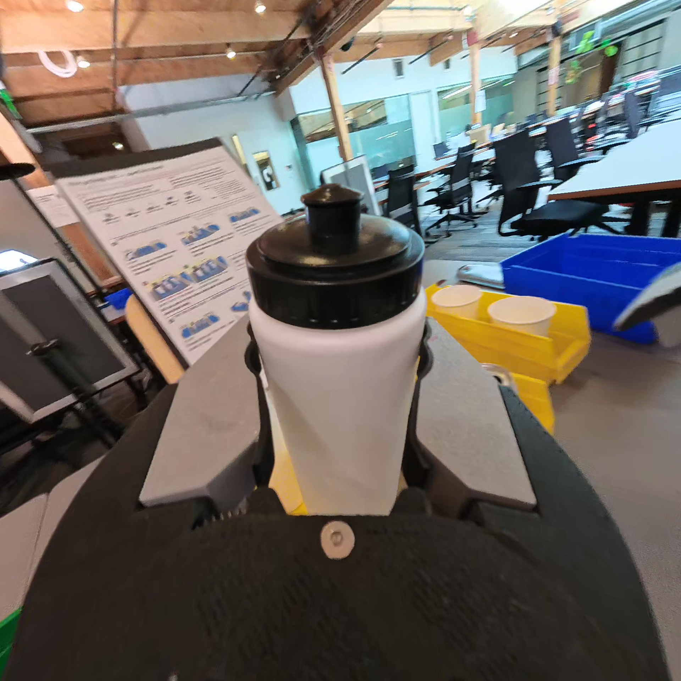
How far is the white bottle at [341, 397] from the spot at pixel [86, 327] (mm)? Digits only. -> 825
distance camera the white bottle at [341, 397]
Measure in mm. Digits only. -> 104
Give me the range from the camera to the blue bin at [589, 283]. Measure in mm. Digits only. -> 490
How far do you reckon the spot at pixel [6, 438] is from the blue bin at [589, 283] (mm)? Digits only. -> 2471
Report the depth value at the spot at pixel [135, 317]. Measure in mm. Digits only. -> 417
